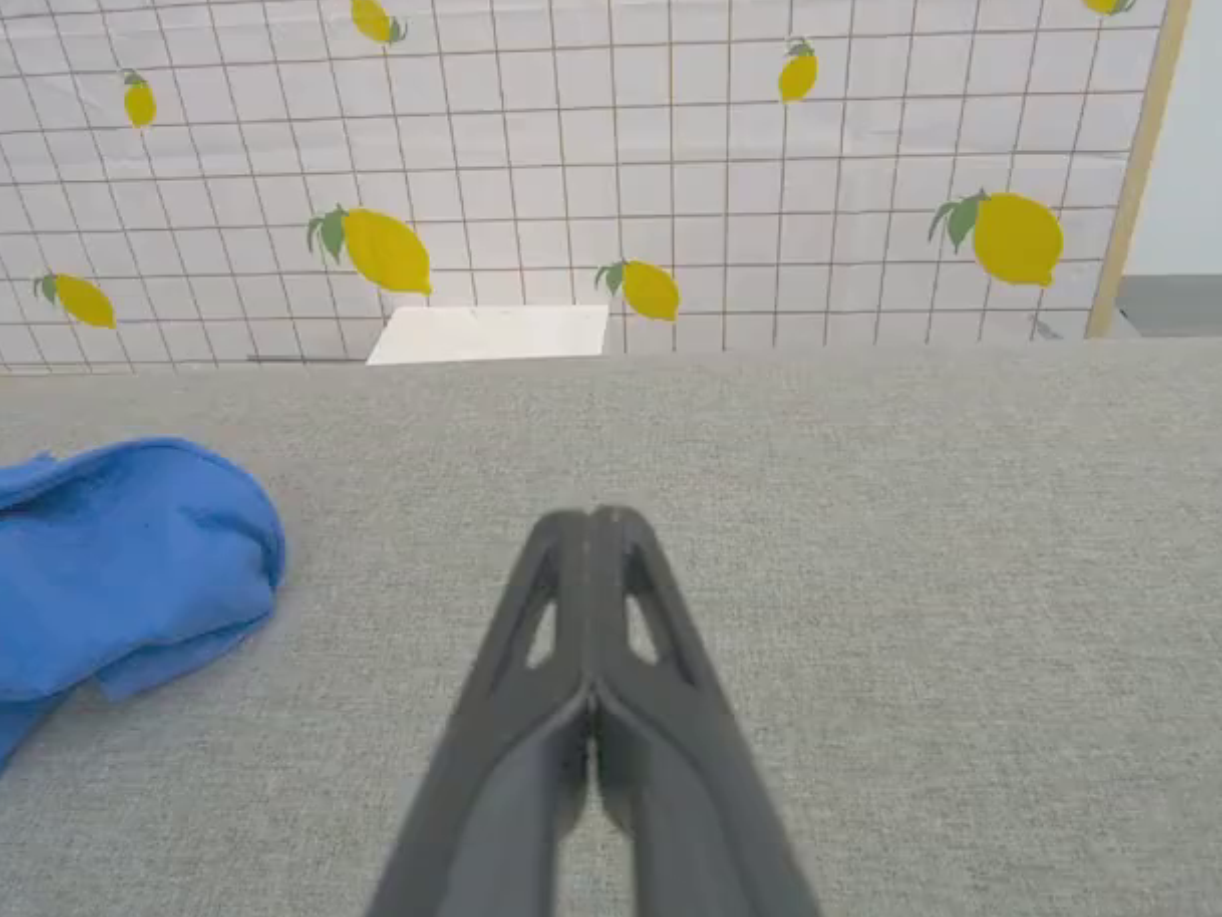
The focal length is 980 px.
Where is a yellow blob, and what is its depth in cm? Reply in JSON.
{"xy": [358, 237], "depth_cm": 93.5}
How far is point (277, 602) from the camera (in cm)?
31.1
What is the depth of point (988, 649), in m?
0.272
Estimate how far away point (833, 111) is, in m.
0.823
